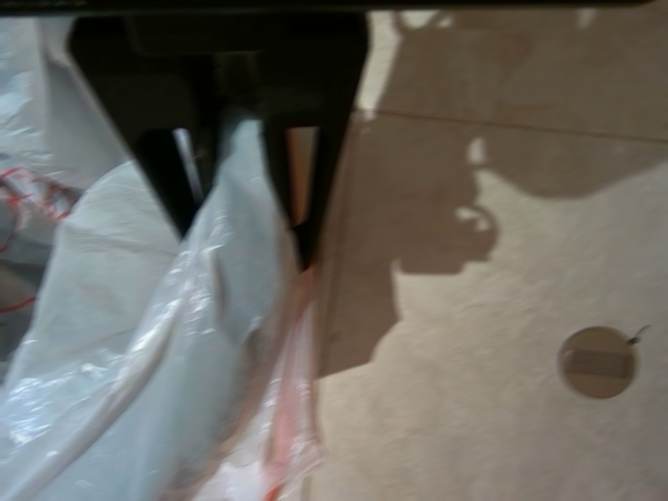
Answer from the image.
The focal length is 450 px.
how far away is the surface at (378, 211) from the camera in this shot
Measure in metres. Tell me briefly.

The surface at (378, 211) sits about 0.390 m away.

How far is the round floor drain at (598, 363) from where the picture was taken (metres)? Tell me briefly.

0.393 m or so.

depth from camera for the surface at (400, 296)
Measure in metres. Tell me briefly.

I'd say 0.395 m.

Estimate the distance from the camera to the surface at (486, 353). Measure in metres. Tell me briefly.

Roughly 0.398 m from the viewpoint.

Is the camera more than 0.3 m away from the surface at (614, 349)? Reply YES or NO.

YES.

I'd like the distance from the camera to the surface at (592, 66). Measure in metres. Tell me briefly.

The surface at (592, 66) sits about 0.376 m away.

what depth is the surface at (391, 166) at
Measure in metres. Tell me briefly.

0.387 m, roughly.

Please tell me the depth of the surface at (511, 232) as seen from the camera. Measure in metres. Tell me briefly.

0.389 m, roughly.

